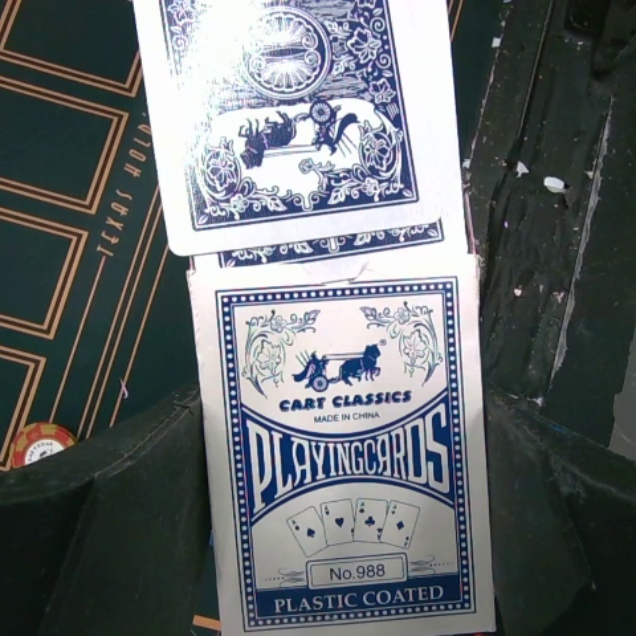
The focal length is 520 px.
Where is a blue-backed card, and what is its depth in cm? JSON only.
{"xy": [304, 113], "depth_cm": 11.8}
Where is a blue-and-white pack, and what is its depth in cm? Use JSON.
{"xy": [339, 370], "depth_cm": 11.6}
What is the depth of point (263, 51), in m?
0.12
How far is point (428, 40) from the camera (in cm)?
12.0
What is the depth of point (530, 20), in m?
0.42
